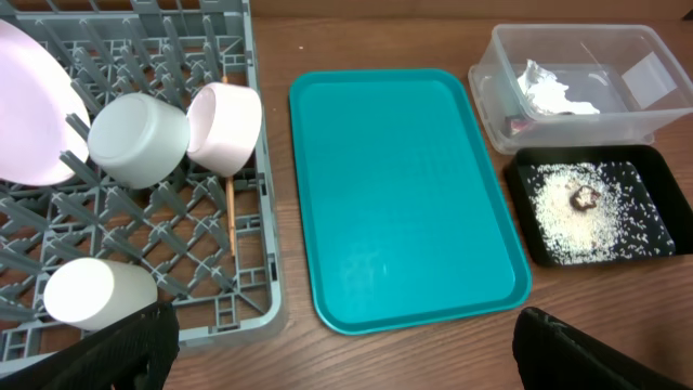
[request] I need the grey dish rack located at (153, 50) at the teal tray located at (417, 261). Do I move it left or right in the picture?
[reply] Right
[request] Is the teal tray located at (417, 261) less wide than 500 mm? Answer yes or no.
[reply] Yes
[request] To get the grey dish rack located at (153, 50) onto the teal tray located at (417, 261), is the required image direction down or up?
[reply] Down
